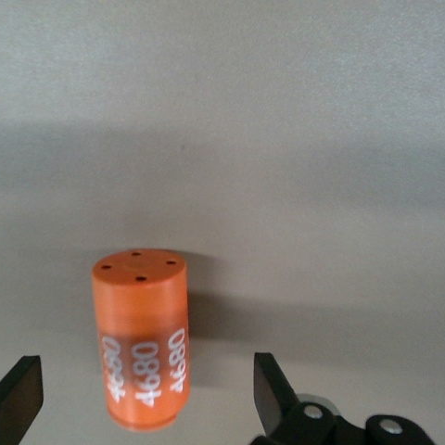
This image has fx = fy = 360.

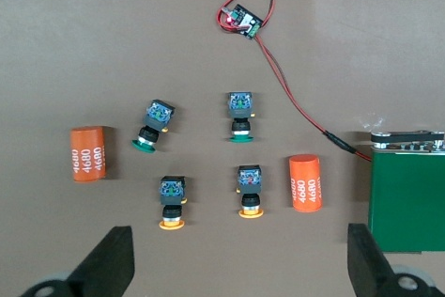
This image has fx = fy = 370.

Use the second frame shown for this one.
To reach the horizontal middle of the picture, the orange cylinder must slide left.
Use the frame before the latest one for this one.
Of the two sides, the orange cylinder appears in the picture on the left.
